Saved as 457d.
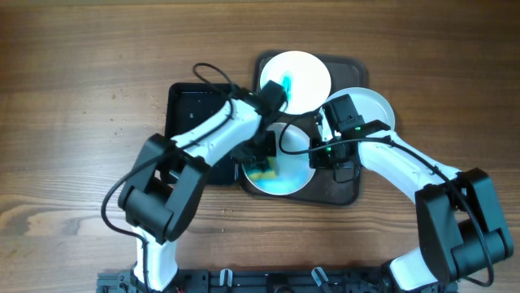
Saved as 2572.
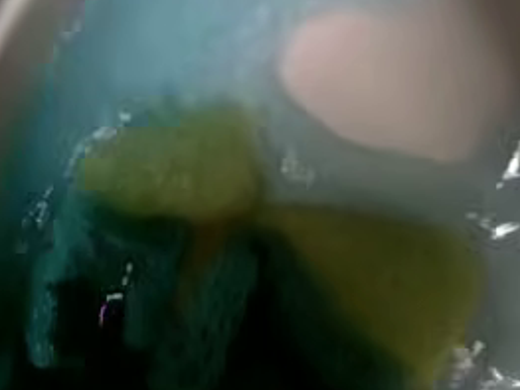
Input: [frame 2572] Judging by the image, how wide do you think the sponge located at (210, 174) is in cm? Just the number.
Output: 1.4
